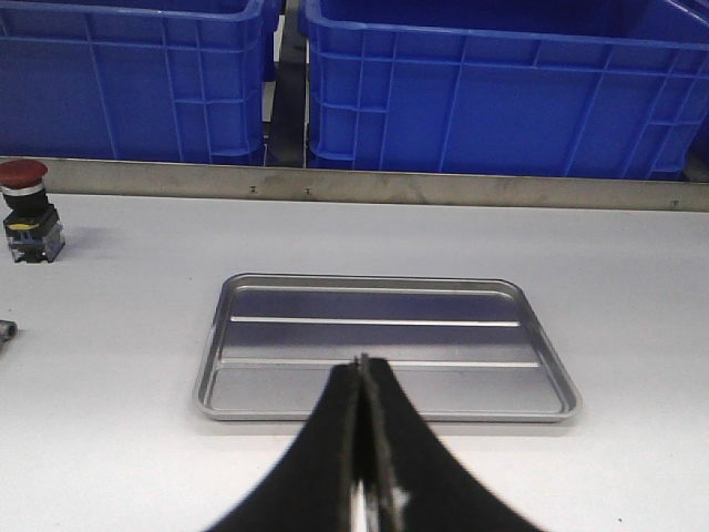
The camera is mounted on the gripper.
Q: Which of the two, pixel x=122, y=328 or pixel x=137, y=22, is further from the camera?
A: pixel x=137, y=22
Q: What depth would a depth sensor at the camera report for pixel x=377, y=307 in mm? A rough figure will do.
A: roughly 423 mm
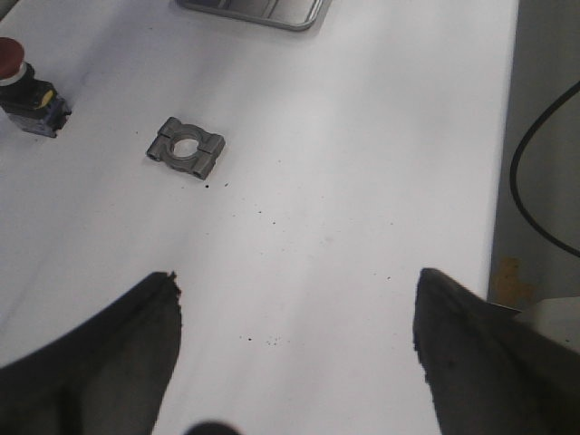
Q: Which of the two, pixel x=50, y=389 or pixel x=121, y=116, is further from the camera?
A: pixel x=121, y=116
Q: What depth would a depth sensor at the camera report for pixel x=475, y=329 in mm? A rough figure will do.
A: roughly 85 mm
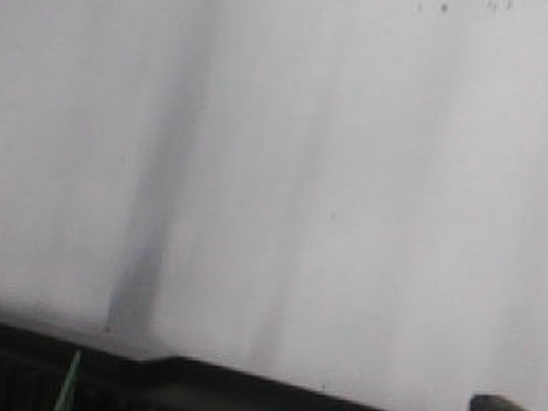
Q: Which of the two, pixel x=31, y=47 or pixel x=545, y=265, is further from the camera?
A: pixel x=31, y=47
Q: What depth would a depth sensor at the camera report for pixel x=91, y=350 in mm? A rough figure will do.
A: roughly 256 mm
